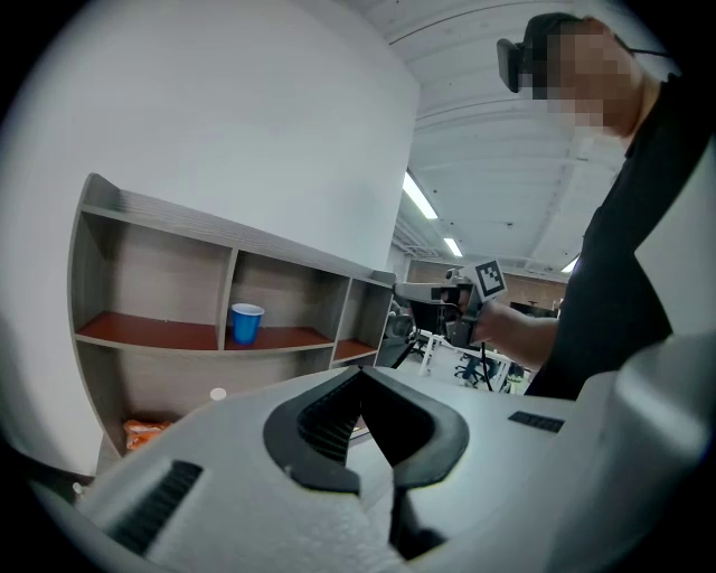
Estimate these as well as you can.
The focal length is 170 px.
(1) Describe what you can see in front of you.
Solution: A wooden shelf unit with reddish shelf surfaces stands against a pale wall, with a blue cup on one of its shelves. On the right, a person in a dark top wearing a headset holds a device with a black-and-white marker on it. My dark gripper jaws are in the foreground, and ceiling lights run across the room behind.
(2) how far apart the surface at (302, 287) and the cup seen at (245, 322)
Measure in feet.
Solution: 0.8 feet
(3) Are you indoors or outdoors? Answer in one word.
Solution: Indoors
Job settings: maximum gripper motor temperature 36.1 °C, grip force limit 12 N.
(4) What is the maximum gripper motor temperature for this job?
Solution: The maximum gripper motor temperature is 36.1 °C.
(5) whats closer to the camera the cup seen at (245, 322) or the surface at (347, 323)
Solution: the cup seen at (245, 322)
(6) Estimate the distance between the camera and the surface at (302, 287). Measure in feet.
Solution: 1.7 feet
(7) what depth is the surface at (451, 308) at
Measure in feet.
Solution: 0.9 feet
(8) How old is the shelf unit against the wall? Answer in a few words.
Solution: Can't tell from the photo.
